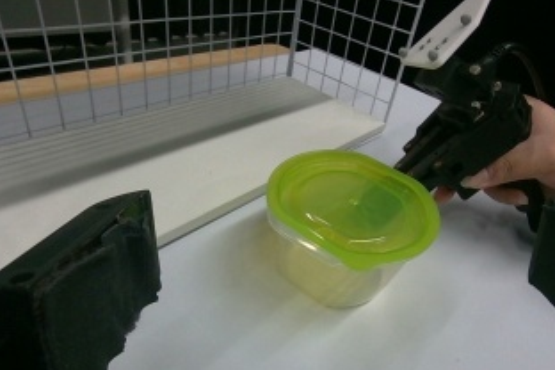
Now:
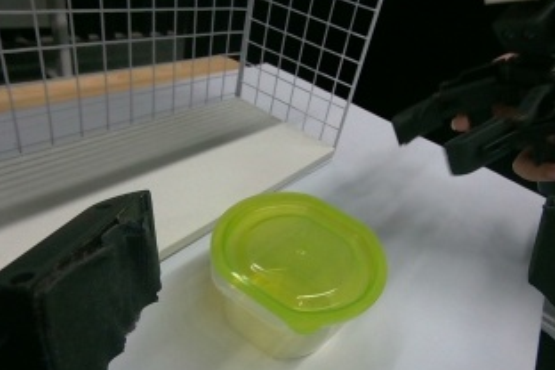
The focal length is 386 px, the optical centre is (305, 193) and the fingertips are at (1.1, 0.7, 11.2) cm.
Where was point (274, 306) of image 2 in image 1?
[330, 246]
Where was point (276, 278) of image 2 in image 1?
[331, 223]
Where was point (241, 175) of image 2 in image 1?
[293, 144]
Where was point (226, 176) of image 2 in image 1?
[279, 145]
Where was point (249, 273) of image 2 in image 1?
[305, 218]
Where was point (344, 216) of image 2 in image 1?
[393, 173]
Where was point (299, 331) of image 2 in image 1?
[355, 269]
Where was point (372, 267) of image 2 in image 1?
[424, 217]
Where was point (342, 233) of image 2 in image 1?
[393, 188]
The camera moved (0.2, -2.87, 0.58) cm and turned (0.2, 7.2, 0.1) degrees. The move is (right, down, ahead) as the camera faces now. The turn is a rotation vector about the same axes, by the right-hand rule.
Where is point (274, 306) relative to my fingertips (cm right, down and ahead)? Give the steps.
Same point in image 1: (330, 246)
Lens distortion: small
Corrected for the turn = (330, 246) rotated by (-0.2, -7.2, -0.1) degrees = (282, 247)
Parallax in y = 247 - 306 = -59 px
Pixels from centre = 247 - 193 = 54 px
Depth = (focal length · move down - pixels from centre · move ahead) / parallax = (386 · (-2.87) - 54 · 0.58) / (-59) = (-1107.82 - 31.32) / (-59) = -1139.14 / (-59) = 19.3 cm
Right of the camera = (x - centre x) · depth / focal length = (274 - 305) · 19.3 / 386 = -1.6 cm
Down from the camera = (y - centre y) · depth / focal length = (306 - 193) · 19.3 / 386 = 5.7 cm
From the fingertips = (right, down, depth) - fingertips = (-1.6, 5.7, 19.3) - (1.1, 0.7, 11.2) = (-2.7, 5.0, 8.1) cm
Between the fingers? no
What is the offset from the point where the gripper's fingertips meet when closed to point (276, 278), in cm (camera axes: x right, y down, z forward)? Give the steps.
Same point in image 1: (331, 223)
Lens distortion: small
Corrected for the turn = (331, 223) rotated by (-0.2, -7.2, -0.1) degrees = (282, 224)
Parallax in y = 224 - 278 = -54 px
Pixels from centre = 224 - 193 = 31 px
Depth = (focal length · move down - pixels from centre · move ahead) / parallax = (386 · (-2.87) - 31 · 0.58) / (-54) = (-1107.82 - 17.98) / (-54) = -1125.8 / (-54) = 20.8 cm
Right of the camera = (x - centre x) · depth / focal length = (276 - 305) · 20.8 / 386 = -1.6 cm
Down from the camera = (y - centre y) · depth / focal length = (278 - 193) · 20.8 / 386 = 4.6 cm
From the fingertips = (right, down, depth) - fingertips = (-1.6, 4.6, 20.8) - (1.1, 0.7, 11.2) = (-2.7, 3.9, 9.6) cm
Between the fingers? no
